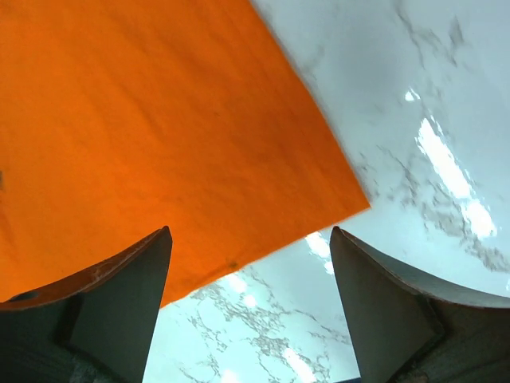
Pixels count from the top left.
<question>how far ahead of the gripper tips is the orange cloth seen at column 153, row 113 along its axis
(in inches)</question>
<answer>Roughly 3.8 inches.</answer>
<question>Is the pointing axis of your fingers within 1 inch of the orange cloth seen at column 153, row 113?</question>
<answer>No</answer>
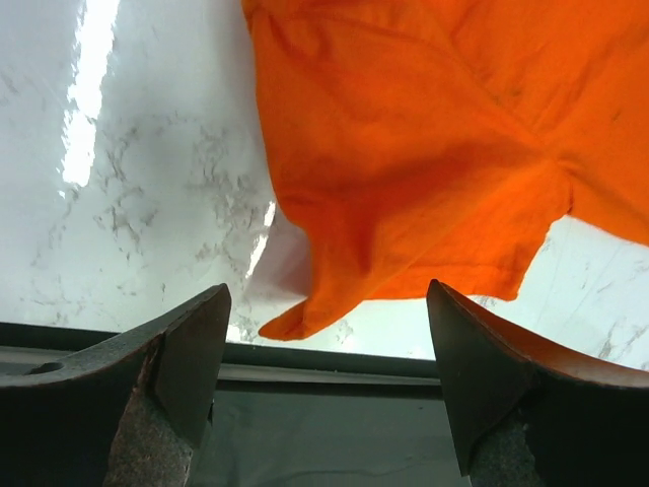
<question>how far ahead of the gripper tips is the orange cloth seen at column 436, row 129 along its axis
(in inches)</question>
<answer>Roughly 2.9 inches.</answer>
